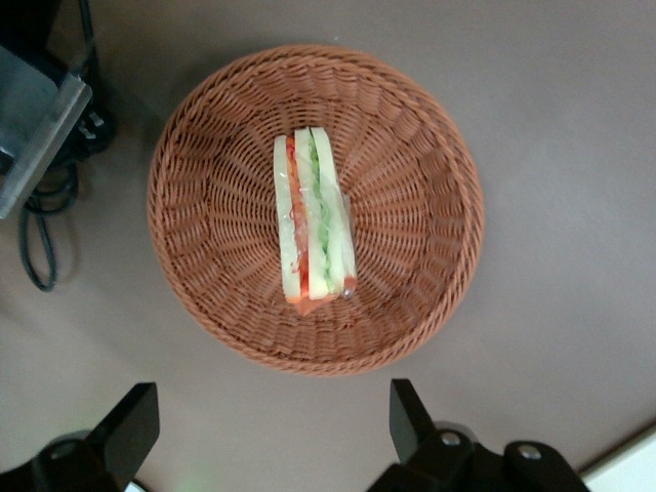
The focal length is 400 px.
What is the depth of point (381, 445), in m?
0.477
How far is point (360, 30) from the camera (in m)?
0.334
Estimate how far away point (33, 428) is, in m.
0.553
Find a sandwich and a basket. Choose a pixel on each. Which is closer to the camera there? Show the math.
Sandwich: at (313, 219), depth ≈ 29.6 cm
Basket: at (204, 204), depth ≈ 39.1 cm
Depths: 29.6 < 39.1
Answer: sandwich
